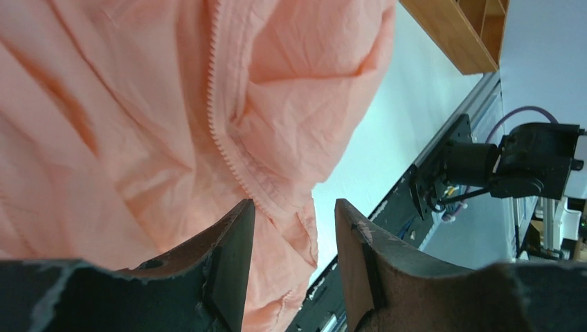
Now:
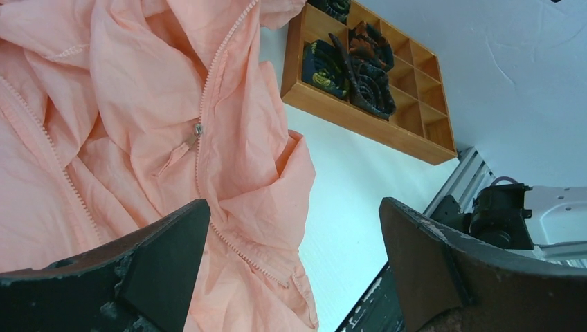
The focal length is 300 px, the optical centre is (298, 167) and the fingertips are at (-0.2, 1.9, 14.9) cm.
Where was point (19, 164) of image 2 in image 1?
out of view
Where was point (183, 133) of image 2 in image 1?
out of view
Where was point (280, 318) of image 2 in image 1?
[283, 264]
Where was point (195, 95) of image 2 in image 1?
out of view
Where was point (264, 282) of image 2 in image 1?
[266, 218]
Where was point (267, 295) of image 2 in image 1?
[270, 235]
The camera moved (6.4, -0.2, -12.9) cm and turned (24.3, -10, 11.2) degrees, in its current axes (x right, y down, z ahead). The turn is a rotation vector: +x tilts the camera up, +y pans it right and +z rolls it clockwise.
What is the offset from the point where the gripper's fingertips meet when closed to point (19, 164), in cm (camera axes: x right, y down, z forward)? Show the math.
Match in image 1: out of view, so can't triangulate
Estimated depth ~ 20.7 cm
Right of the camera ~ -19.5 cm
Down from the camera ~ -0.1 cm
Offset = (right, down, depth) - fingertips = (-19.5, -0.1, 20.7) - (-0.2, 1.9, 14.9) = (-19.3, -2.0, 5.8) cm
Would the fingertips close on that exact spot? no
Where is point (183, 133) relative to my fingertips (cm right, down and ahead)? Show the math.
Match in image 1: out of view, so can't triangulate
Estimated depth ~ 30.5 cm
Right of the camera = (x - centre x) * depth / focal length = (183 - 298) * 30.5 / 300 = -11.7 cm
Down from the camera = (y - centre y) * depth / focal length = (133 - 167) * 30.5 / 300 = -3.5 cm
Offset = (right, down, depth) - fingertips = (-11.7, -3.5, 30.5) - (-0.2, 1.9, 14.9) = (-11.5, -5.4, 15.6) cm
Would the fingertips close on that exact spot? no
